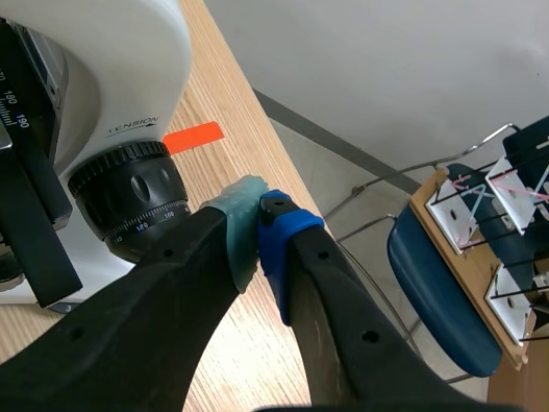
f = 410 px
If I'm looking through this camera, how far away is the blue chair at [446, 283] in millimetres? Answer in JSON.
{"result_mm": 984}
If I'm looking through this camera, how far away is point [384, 379] in millimetres? Answer in JSON.
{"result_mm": 57}
If I'm looking through this camera, how far away is point [67, 89] in millimetres? Answer in JSON.
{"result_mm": 163}
If I'm looking through this camera, how far away is point [396, 241] in millimetres? Answer in JSON.
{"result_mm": 945}
